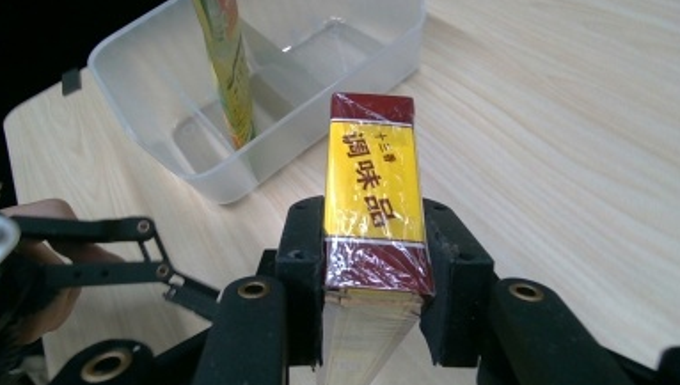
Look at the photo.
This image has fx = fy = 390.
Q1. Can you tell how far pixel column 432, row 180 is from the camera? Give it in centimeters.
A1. 27.5 centimeters.

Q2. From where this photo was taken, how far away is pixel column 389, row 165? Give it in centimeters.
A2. Estimated at 9.3 centimeters.

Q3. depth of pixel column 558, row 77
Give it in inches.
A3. 12.0 inches from the camera.

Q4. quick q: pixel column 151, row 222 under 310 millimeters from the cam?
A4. yes

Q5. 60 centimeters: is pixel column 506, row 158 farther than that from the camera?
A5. no

